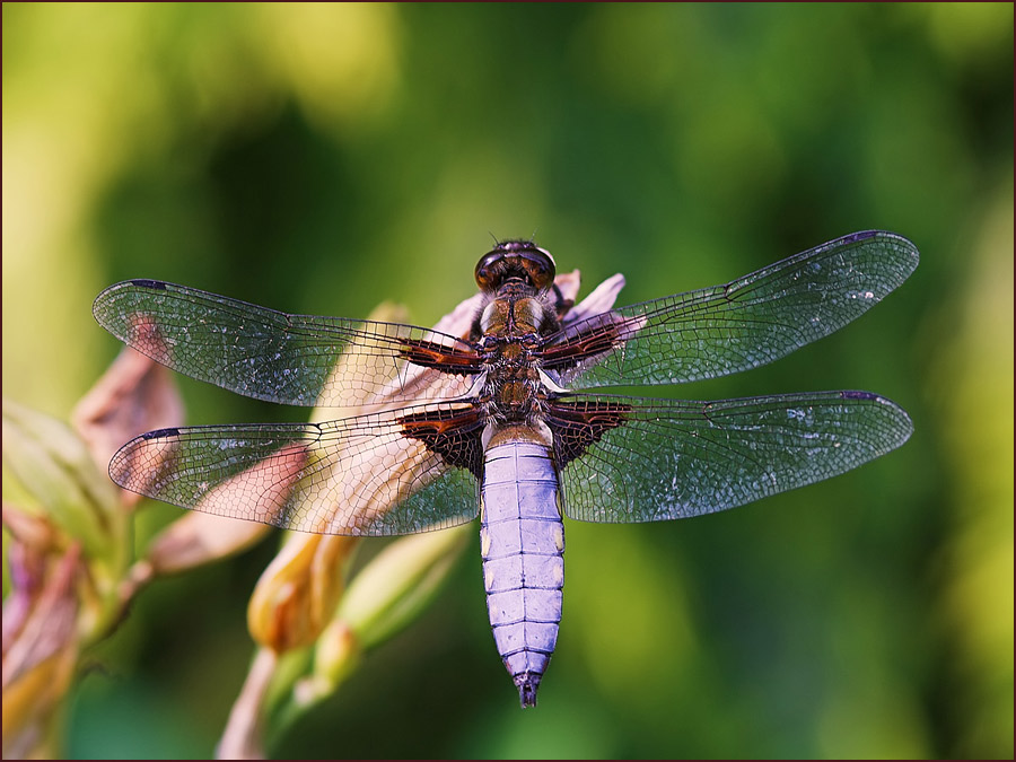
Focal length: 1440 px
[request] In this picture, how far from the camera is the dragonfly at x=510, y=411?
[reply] Depth: 12.9 centimetres.
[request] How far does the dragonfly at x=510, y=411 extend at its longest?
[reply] My estimate is 7.0 centimetres.
